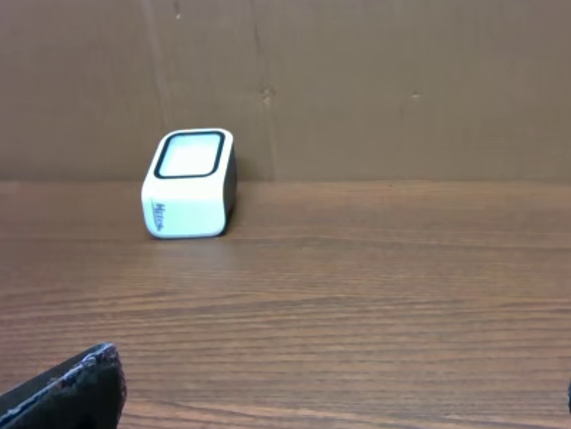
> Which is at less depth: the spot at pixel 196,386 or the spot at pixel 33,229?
spot at pixel 196,386
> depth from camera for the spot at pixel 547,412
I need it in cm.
27.6
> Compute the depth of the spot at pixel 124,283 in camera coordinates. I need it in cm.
46.7
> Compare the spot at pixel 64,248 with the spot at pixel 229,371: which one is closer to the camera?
spot at pixel 229,371
